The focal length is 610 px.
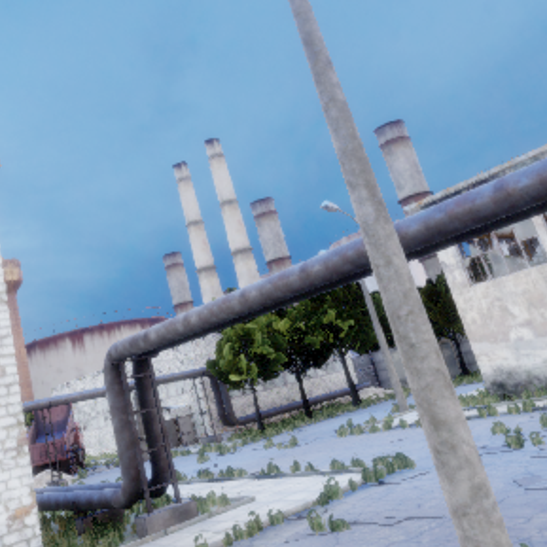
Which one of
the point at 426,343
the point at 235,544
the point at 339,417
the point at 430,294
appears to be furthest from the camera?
the point at 430,294

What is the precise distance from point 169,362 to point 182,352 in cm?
208

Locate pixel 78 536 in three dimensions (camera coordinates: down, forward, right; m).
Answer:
(8.38, 19.58, -6.40)

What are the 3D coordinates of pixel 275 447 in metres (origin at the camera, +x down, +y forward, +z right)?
(8.99, 33.48, -0.25)

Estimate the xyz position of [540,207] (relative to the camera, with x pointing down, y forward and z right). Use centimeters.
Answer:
(-113, 1049, 411)

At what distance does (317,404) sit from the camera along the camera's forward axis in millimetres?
52851

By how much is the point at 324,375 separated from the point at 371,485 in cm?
4009

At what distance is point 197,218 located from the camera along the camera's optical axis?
77.4 m

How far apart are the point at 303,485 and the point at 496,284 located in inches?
590

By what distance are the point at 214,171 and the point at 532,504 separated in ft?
209

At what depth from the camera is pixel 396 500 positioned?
51.3 feet

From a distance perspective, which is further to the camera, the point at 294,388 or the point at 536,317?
the point at 294,388

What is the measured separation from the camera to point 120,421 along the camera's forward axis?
1772 cm

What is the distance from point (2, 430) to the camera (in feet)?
49.4

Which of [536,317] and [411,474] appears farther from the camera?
[536,317]

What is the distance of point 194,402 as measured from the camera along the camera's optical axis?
158 ft

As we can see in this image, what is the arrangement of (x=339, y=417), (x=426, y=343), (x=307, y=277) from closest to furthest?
1. (x=426, y=343)
2. (x=307, y=277)
3. (x=339, y=417)

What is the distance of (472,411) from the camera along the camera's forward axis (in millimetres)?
30305

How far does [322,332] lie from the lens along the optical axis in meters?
45.7

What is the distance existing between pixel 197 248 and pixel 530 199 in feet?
225

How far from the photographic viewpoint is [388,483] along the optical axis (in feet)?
57.0

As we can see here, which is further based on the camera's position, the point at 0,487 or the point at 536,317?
the point at 536,317

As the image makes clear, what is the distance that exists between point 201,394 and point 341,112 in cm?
4179
